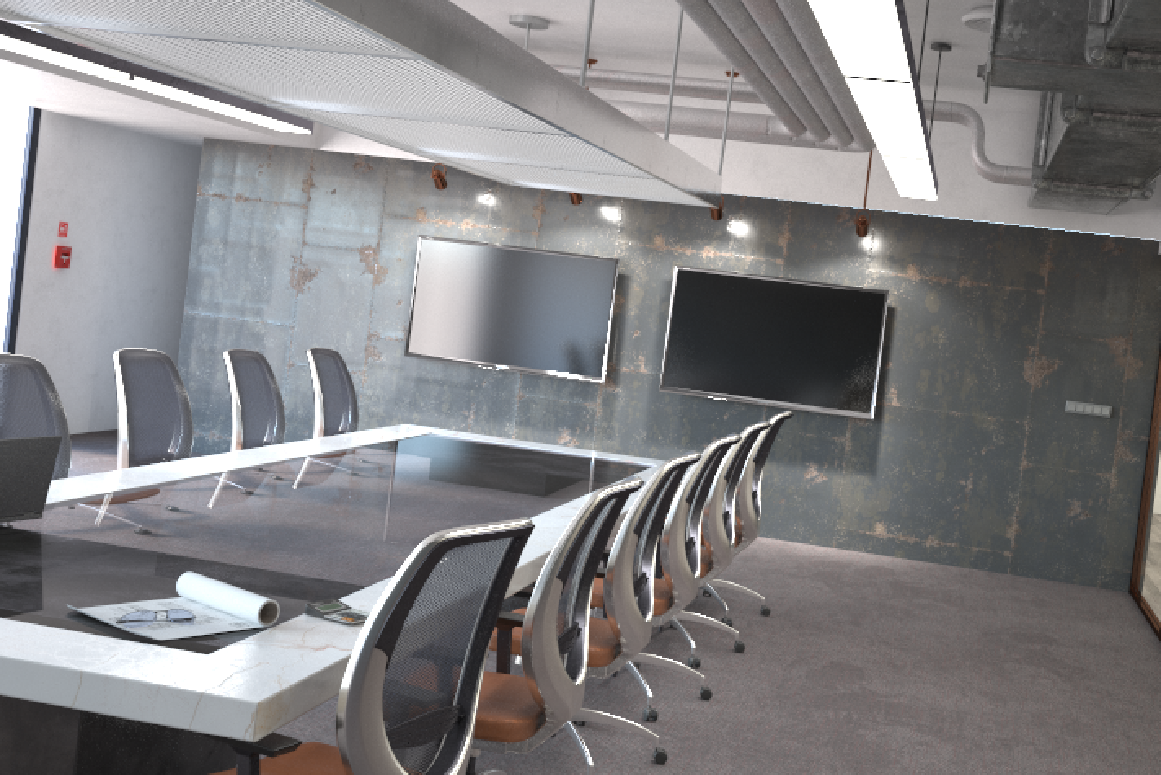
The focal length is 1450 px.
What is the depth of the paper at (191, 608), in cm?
366.1
